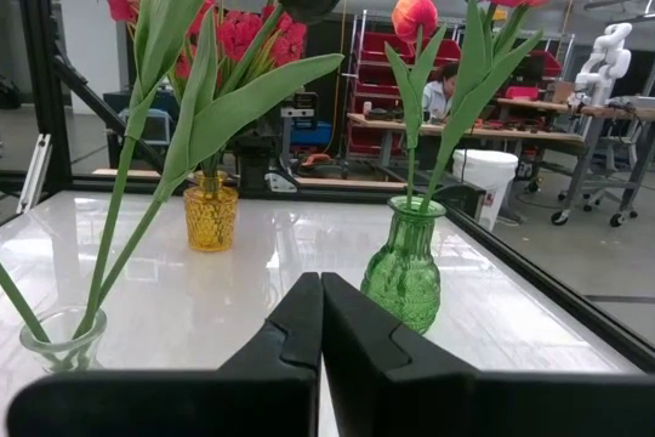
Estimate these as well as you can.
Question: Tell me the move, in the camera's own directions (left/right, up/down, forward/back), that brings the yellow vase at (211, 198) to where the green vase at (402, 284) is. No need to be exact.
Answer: Right by 20cm; down by 9cm; back by 16cm.

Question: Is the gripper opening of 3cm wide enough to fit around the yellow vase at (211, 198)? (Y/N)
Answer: N.

